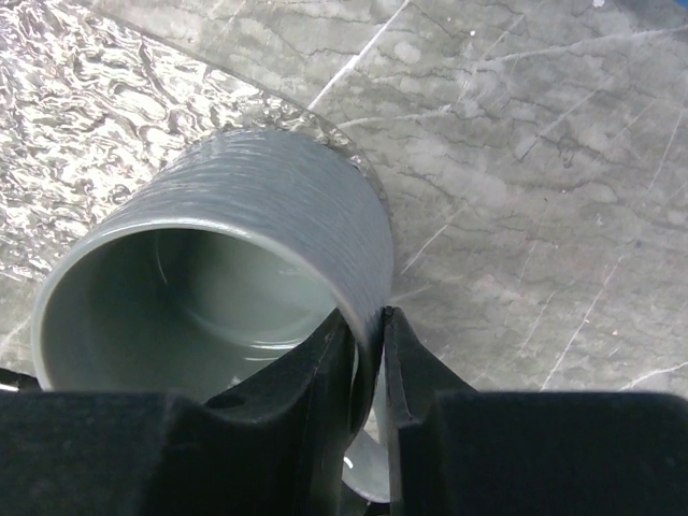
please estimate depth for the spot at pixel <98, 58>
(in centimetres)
The camera is 17.9 cm from the spot at pixel <98, 58>.
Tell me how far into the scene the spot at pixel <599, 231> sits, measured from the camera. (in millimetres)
The spot at pixel <599, 231> sits about 203 mm away.
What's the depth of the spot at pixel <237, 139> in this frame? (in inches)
6.6 in.
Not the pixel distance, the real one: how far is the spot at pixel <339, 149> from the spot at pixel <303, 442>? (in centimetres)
14.1 cm
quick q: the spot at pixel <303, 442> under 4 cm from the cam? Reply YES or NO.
NO
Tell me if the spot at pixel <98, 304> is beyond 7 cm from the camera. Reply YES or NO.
YES
